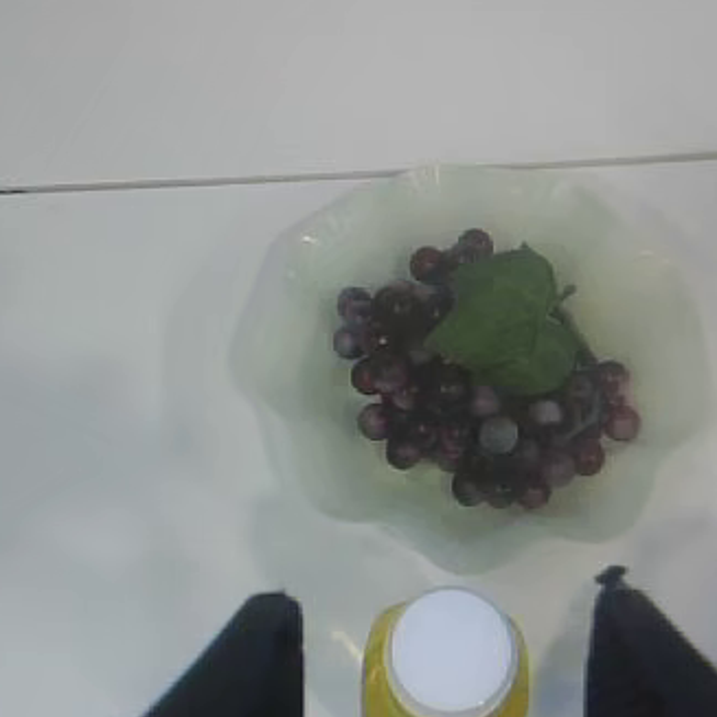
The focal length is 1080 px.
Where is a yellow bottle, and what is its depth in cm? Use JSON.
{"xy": [446, 700], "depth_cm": 32.1}
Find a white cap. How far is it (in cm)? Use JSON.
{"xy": [454, 652], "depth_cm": 32.6}
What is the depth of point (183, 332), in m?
0.596
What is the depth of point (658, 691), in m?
0.094
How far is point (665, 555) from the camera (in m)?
0.547
